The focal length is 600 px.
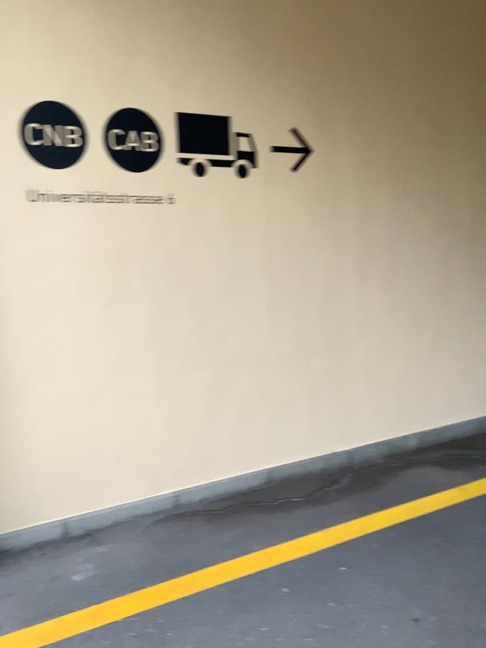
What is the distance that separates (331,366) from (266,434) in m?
0.61

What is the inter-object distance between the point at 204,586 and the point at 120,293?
151 cm

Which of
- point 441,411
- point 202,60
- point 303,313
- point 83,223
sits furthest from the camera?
point 441,411

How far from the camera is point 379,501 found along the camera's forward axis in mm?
3424

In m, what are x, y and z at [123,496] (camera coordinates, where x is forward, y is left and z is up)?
(3.31, 0.66, -0.95)

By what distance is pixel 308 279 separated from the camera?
147 inches

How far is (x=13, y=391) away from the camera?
9.80 ft

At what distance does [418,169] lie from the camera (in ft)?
13.3

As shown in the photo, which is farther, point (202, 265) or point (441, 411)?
point (441, 411)

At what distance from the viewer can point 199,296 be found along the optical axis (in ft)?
11.2

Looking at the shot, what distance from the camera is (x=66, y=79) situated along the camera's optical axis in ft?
9.70

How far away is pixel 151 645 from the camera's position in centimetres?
225

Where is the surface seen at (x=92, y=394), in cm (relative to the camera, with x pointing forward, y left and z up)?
(318, 80, -38)

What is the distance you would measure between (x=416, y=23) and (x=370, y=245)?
148cm

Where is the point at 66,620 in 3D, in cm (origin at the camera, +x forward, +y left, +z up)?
(241, 71, -119)

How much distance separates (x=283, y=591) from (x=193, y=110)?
8.07 ft

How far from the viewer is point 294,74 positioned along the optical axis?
3.53m

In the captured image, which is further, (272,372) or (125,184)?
(272,372)

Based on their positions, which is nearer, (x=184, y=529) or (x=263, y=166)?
(x=184, y=529)

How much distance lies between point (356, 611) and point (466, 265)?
2759 mm

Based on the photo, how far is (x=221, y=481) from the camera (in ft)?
11.7

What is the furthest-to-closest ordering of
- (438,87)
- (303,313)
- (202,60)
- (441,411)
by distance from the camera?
(441,411), (438,87), (303,313), (202,60)

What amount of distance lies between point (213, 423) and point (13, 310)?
129cm
